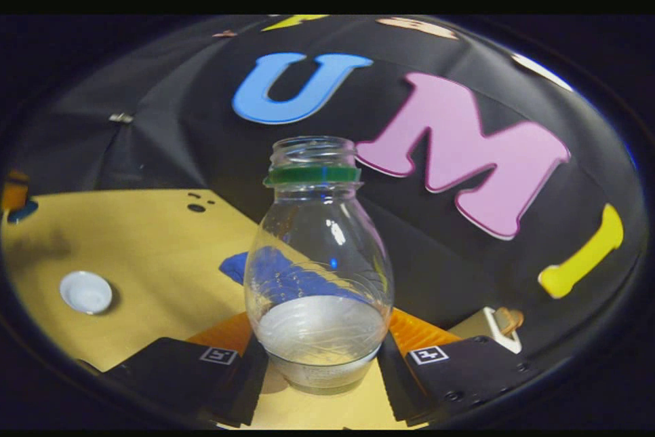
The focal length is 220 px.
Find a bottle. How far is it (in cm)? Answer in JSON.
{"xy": [319, 274], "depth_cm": 7.8}
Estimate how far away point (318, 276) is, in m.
0.078
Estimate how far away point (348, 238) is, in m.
0.081
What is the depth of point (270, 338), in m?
0.084
